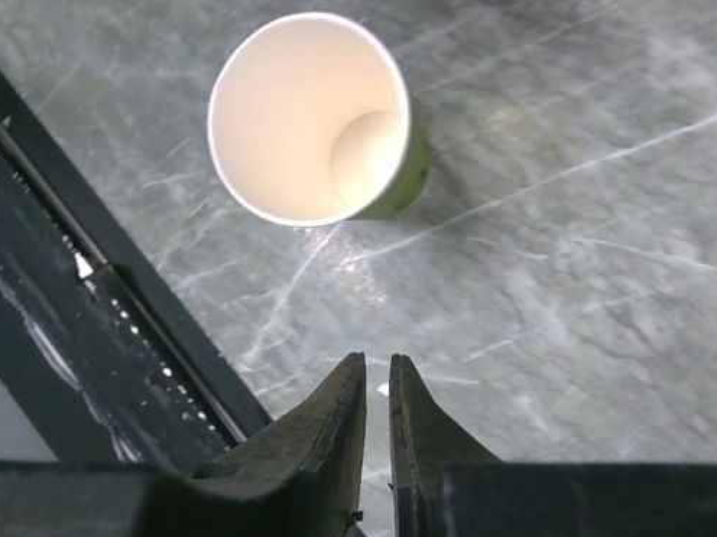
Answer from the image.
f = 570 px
distance the surface at (577, 129) and the surface at (362, 295)
Answer in a sentence. -> I'd say 15.3 cm.
In terms of distance to the camera, which is greater: the surface at (116, 448) or the surface at (577, 244)? Answer in a sentence. -> The surface at (116, 448) is farther.
Between the surface at (577, 129) and the surface at (151, 197), which is further from where the shot was taken? Tell me briefly. -> the surface at (151, 197)
Where along the depth axis is the surface at (591, 256), counting from the camera? Answer in a sentence. -> It's roughly 29.9 cm from the lens.
Say which is more distant from the camera: the surface at (362, 295) or the surface at (665, 442). Tell me briefly. -> The surface at (362, 295), by depth.
